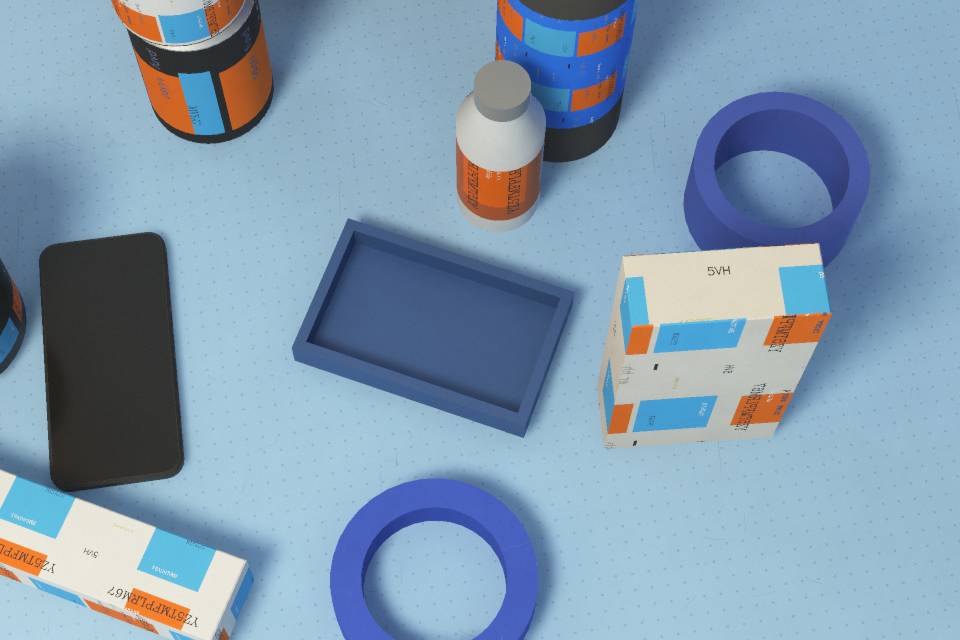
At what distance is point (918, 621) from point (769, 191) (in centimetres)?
26.4

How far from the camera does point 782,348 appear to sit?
0.83m

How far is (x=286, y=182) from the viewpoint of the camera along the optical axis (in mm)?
1012

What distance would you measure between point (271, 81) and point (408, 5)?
105 mm

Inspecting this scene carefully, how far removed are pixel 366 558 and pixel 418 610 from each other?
1.57 inches

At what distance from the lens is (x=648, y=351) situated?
820 mm

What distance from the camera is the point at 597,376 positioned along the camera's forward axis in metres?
0.96

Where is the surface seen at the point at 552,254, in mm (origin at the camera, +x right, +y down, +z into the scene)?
(42, -38, 994)

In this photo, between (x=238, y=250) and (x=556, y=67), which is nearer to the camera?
(x=556, y=67)

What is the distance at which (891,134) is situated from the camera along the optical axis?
1.03m

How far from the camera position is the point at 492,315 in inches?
38.40

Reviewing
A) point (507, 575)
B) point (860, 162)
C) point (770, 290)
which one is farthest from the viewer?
point (860, 162)

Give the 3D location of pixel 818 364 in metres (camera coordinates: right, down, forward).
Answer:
(0.191, 0.025, 0.968)

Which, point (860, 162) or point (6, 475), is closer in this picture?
point (6, 475)

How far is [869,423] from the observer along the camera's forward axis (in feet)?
3.13

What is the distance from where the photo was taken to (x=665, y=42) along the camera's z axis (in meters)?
1.05

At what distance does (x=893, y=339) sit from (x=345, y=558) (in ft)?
1.10
